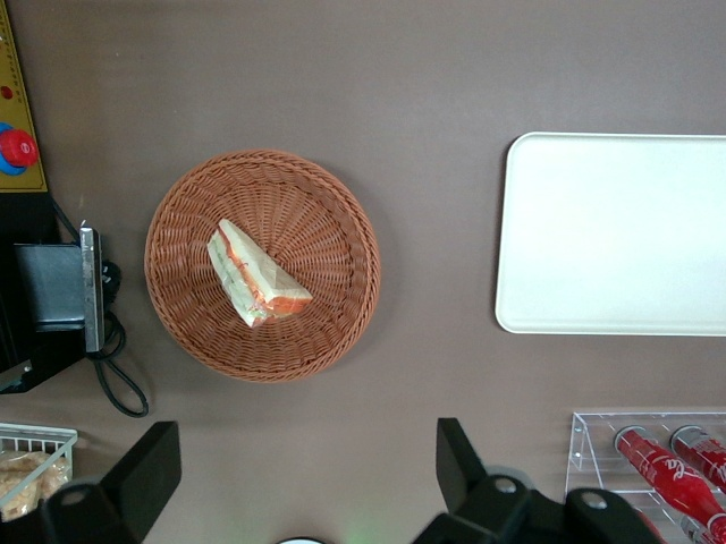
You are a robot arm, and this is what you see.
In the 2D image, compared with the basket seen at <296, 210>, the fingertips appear lower.
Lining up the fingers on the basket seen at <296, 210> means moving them 7.5 centimetres to the left and 7.1 centimetres up.
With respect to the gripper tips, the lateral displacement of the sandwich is 9.5 centimetres to the left.
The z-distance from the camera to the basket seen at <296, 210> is 56.4 centimetres.
